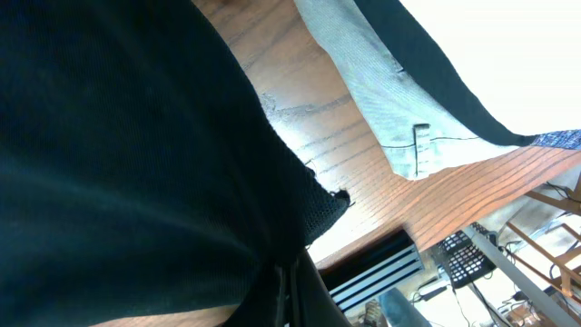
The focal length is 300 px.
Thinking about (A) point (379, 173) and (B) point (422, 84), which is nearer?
(B) point (422, 84)

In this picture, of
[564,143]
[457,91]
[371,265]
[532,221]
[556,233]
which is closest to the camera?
[457,91]

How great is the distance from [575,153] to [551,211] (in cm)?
232.4

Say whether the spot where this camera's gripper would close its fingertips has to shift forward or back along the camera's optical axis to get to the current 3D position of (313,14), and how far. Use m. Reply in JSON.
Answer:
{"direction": "forward", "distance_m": 0.058}

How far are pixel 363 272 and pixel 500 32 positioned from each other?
9.06 inches

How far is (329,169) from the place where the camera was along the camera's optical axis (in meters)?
0.232

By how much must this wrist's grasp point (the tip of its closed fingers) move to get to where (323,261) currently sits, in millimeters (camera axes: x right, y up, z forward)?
(37, -65, 203)

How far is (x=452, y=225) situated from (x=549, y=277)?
2.647m

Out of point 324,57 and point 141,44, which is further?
point 324,57

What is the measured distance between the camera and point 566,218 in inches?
83.72

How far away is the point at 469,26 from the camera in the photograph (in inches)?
5.78

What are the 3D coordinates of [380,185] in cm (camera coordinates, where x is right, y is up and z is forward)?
(8.2, -2.1, 25.9)

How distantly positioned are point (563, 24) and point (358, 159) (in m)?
0.138

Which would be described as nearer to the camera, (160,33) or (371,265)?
(160,33)

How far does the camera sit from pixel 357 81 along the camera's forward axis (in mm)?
183

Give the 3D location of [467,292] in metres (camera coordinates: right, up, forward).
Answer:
(1.328, -0.969, 2.160)

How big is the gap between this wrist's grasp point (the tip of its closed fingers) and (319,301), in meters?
0.034

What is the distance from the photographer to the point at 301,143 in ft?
0.697

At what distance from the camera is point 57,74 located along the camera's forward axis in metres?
0.145

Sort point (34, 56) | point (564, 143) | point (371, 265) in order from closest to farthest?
point (34, 56) < point (564, 143) < point (371, 265)

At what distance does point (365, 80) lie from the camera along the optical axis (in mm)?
178

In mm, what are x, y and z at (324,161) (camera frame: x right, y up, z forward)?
(28, 1, 227)

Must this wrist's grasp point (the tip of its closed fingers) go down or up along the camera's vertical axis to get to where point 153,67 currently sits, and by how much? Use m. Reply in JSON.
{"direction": "up", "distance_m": 0.084}

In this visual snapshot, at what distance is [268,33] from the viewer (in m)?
0.166

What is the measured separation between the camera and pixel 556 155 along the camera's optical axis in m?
0.305

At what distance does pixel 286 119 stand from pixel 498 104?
0.438 feet

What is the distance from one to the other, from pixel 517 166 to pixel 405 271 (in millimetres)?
157
